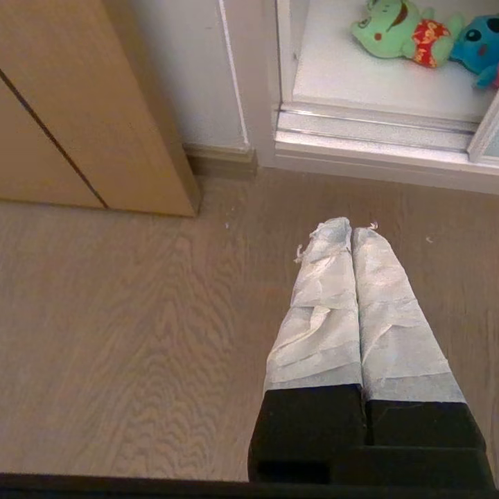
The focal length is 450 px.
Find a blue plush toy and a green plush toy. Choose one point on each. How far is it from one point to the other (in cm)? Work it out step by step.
Blue plush toy: pixel (489, 37), depth ≈ 80.1 cm
Green plush toy: pixel (394, 33), depth ≈ 82.0 cm
Offset in the image plane ≈ 16.8 cm
Depth offset = 82.0 - 80.1 = 1.9 cm
Total distance = √(offset in the image plane² + depth offset²) = √(16.8² + 1.9²) = 16.9 cm
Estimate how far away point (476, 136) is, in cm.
76.1
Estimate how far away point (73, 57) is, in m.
0.470
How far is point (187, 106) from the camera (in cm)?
71.6
